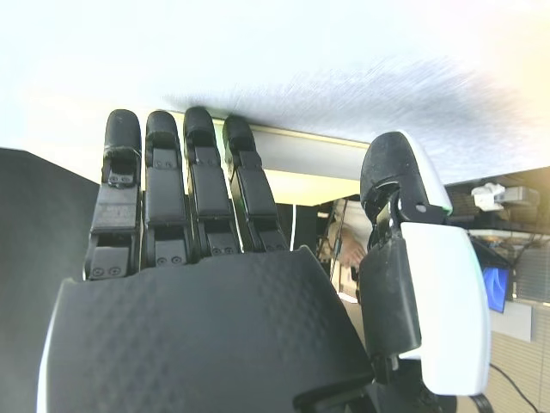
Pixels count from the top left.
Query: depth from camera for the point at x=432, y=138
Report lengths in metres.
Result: 0.184 m
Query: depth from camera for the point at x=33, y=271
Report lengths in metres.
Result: 0.365 m
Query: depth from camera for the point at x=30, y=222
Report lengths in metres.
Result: 0.362 m
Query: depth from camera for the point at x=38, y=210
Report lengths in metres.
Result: 0.368 m
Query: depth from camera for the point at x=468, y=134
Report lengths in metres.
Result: 0.175 m
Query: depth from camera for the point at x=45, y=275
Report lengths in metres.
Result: 0.374 m
